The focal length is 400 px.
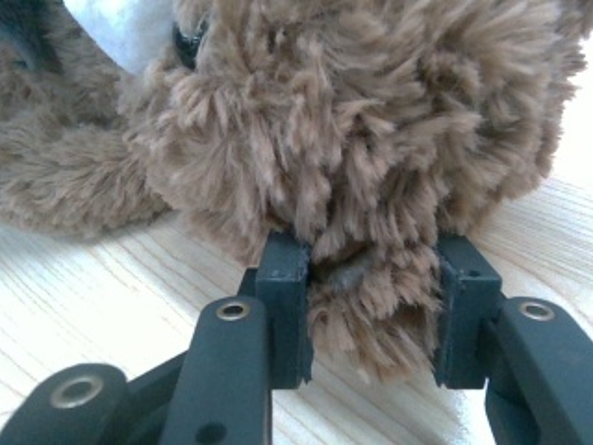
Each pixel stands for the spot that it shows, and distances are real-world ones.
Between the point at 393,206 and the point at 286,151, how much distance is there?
0.023 m

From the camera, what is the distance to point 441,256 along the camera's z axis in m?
0.077

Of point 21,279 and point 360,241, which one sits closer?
point 360,241

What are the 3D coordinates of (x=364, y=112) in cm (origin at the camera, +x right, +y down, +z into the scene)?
(1.2, -1.9, 7.0)

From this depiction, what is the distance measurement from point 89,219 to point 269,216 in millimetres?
117

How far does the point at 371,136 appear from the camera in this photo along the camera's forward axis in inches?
2.80

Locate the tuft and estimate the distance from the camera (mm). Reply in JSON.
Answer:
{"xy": [369, 306], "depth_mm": 79}

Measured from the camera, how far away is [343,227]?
78mm

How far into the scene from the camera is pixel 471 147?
7.4 cm

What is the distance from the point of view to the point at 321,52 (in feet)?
0.224

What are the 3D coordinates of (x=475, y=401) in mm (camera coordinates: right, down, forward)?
(47, 47, 102)

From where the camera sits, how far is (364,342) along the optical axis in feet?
0.273

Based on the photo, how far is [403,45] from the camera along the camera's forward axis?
67 mm

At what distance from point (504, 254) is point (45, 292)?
0.586ft

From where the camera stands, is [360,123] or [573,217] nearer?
[360,123]

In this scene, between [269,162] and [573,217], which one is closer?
[269,162]

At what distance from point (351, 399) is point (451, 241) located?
0.057 m

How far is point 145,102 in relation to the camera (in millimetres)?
84
